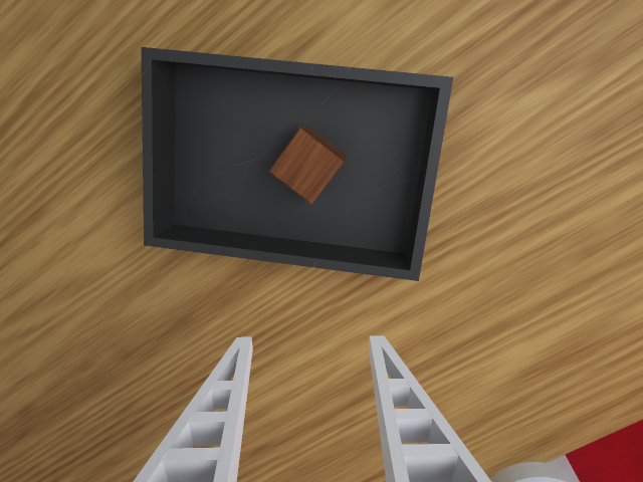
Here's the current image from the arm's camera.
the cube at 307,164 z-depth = 31 cm
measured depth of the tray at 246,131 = 35 cm
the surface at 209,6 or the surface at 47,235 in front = the surface at 209,6
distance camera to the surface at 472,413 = 39 cm
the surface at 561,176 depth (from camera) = 33 cm
